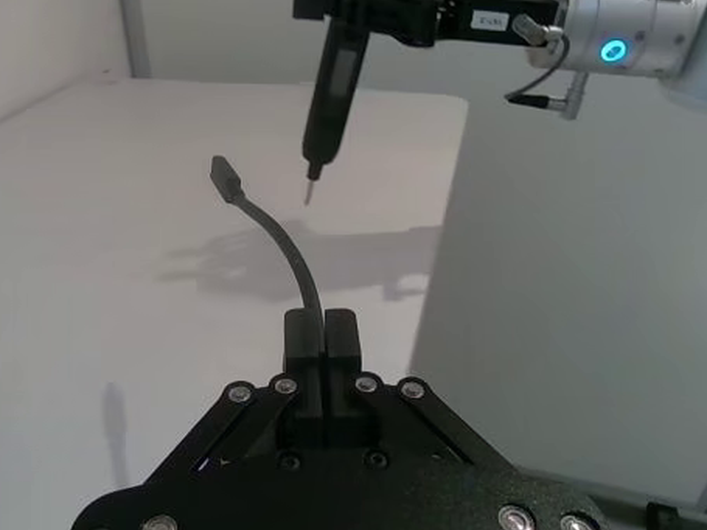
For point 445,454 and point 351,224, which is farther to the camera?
point 351,224

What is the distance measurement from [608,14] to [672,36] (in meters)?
0.046

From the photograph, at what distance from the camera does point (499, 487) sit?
108 millimetres

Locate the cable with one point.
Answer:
(292, 260)

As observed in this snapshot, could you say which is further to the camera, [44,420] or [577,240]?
[577,240]

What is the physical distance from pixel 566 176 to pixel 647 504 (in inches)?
24.90

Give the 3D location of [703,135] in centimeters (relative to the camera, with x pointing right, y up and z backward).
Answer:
(44.6, 16.5, -81.9)

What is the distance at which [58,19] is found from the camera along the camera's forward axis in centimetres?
78.4

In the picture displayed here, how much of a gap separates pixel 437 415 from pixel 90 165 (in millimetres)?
572

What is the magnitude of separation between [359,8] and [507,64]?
1.795ft

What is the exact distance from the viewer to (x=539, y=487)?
108 millimetres

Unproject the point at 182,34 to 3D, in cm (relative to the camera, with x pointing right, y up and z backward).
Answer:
(-25.9, 34.8, -90.2)

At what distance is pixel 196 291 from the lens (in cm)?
42.4

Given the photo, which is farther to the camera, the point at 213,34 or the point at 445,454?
the point at 213,34

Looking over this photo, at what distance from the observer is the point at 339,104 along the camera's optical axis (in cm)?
36.1

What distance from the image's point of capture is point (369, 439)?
0.143m

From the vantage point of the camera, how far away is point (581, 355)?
39.60 inches

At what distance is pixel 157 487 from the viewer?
10.5 cm
